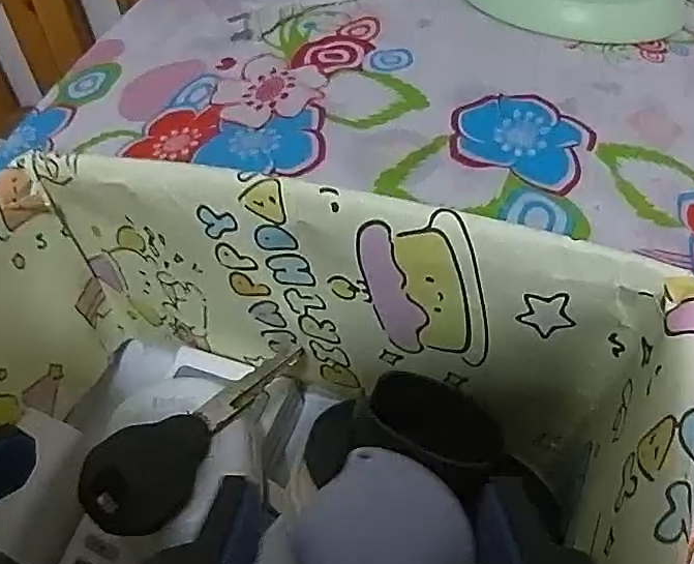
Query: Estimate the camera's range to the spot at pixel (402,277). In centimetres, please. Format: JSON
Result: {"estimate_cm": 15.3}
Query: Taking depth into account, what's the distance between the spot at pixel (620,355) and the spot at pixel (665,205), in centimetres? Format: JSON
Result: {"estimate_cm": 16.6}
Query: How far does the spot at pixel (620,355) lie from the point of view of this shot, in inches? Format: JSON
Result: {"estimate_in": 5.6}
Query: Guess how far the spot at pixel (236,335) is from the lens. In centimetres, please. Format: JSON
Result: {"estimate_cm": 19.7}
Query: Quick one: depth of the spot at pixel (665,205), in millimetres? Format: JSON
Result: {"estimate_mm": 273}
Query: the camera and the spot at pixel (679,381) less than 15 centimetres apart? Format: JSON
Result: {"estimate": true}
